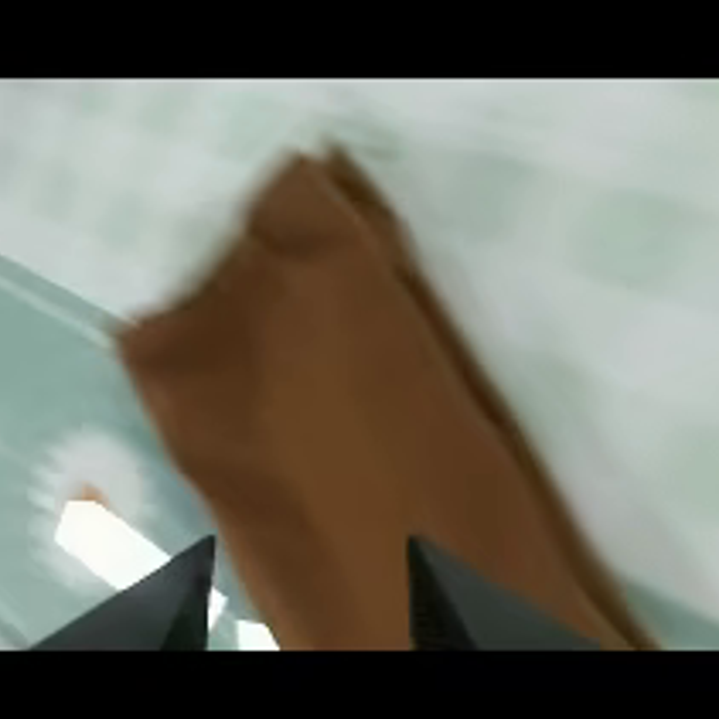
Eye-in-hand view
Input: What's the spatial distance between the spot at pixel <431, 611> and the spot at pixel <73, 342> (inches)? Leave out the unit.
Output: 17.1
Input: I'm trying to figure out if the spot at pixel <540, 192> or the spot at pixel <73, 342> is closer to the camera. Which?
Output: spot at pixel <540, 192>
Input: Check whether the distance from the camera to the spot at pixel <431, 611> exceeds 5 inches.
Output: Yes.
Input: From where the camera sits, does the spot at pixel <49, 325> lie nearer than the spot at pixel <693, 516>?
Output: No.
Input: How far is the spot at pixel <291, 287> from me, looking through this camera (inches)? Leave out the unit.
Output: 16.8
Input: If I'm looking through this camera, how far away is the spot at pixel <717, 264> (inches)? Leave out the unit.
Output: 12.5
Input: How far is the spot at pixel <717, 264> to the spot at pixel <693, 516> (inches)? Leave out the unit.
Output: 4.0
